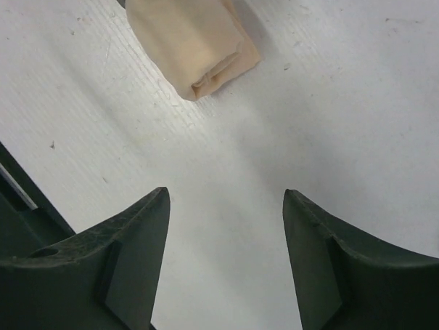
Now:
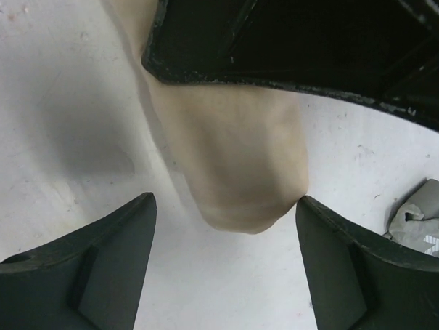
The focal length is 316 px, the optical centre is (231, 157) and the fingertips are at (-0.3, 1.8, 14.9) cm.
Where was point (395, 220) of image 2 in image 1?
out of view
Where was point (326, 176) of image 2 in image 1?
[356, 65]
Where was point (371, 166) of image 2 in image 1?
[427, 40]
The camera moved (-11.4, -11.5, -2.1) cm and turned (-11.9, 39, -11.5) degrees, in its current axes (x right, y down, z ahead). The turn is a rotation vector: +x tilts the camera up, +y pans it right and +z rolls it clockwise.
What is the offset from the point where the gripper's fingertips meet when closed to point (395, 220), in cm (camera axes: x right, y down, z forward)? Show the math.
Match in image 1: out of view, so can't triangulate
Depth by eye ≈ 28.2 cm
Right of the camera ≈ 14.8 cm
Down from the camera ≈ 5.7 cm
Offset = (right, down, depth) - fingertips = (14.8, 5.7, 28.2) - (-0.3, 1.8, 14.9) = (15.1, 3.9, 13.3) cm
Between the fingers? no
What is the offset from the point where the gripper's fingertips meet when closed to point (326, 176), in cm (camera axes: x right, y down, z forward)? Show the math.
Match in image 1: (356, 65)
Lens distortion: small
Without the rotation = (356, 65) rotated by (11.9, -39, 11.5) degrees = (157, -1)
Parallax in y = -1 - 176 = -177 px
Pixels from centre = -1 - 157 = -158 px
Depth = (focal length * move down - pixels from centre * move ahead) / parallax = (316 * (-11.5) - (-158) * (-2.1)) / (-177) = (-3634 - 331.8) / (-177) = -3965.8 / (-177) = 22.4 cm
Right of the camera = (x - centre x) * depth / focal length = (326 - 231) * 22.4 / 316 = 6.7 cm
Down from the camera = (y - centre y) * depth / focal length = (176 - 157) * 22.4 / 316 = 1.3 cm
Offset = (right, down, depth) - fingertips = (6.7, 1.3, 22.4) - (-0.3, 1.8, 14.9) = (7.0, -0.5, 7.5) cm
Between the fingers? no
